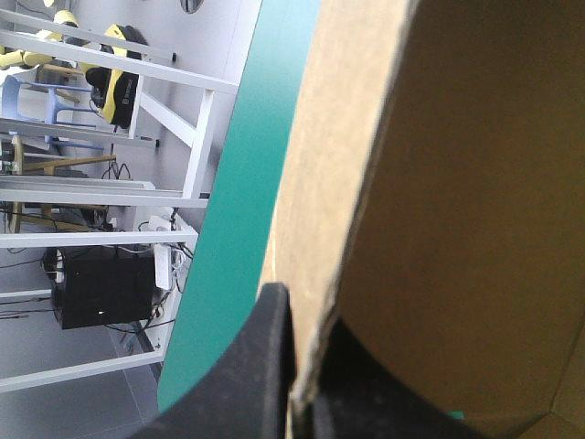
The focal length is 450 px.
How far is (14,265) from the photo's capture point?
152.76 inches

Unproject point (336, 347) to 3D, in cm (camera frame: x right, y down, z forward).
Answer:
(0.9, 2.8, 8.4)

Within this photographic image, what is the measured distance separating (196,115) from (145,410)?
2.10 meters

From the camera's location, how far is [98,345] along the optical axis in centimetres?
354.8

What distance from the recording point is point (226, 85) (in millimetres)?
2318

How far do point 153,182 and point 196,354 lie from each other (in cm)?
290.9

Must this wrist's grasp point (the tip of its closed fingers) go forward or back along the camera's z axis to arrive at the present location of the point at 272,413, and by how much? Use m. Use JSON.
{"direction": "back", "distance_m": 0.056}

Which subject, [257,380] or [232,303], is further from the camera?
[232,303]

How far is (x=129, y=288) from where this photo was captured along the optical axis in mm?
2880

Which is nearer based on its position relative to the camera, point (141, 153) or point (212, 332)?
point (212, 332)

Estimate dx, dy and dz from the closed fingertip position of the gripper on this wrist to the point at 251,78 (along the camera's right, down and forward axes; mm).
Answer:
(-45, -171, 410)

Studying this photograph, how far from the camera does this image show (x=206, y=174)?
2.63 metres

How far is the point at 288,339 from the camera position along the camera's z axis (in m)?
0.09

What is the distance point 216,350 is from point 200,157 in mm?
1979

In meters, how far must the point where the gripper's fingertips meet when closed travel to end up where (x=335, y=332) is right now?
0.03

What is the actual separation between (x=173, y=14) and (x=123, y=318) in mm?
2061

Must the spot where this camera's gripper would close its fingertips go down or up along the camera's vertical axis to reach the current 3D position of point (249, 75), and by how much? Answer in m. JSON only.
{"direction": "up", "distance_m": 0.176}

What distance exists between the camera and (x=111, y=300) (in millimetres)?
2832

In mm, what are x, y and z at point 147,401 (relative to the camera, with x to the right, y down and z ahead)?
(-1009, 1458, 3259)

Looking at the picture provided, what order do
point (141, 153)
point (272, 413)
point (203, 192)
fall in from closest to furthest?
point (272, 413)
point (203, 192)
point (141, 153)

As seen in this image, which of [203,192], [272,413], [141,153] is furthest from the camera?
[141,153]

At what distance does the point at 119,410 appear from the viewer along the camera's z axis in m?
3.16

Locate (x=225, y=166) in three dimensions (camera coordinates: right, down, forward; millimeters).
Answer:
(-81, -38, 574)

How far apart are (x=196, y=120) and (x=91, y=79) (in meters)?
1.36

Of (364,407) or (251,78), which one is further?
(251,78)

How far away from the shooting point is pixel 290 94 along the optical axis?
0.46 metres

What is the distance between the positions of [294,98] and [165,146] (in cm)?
289.7
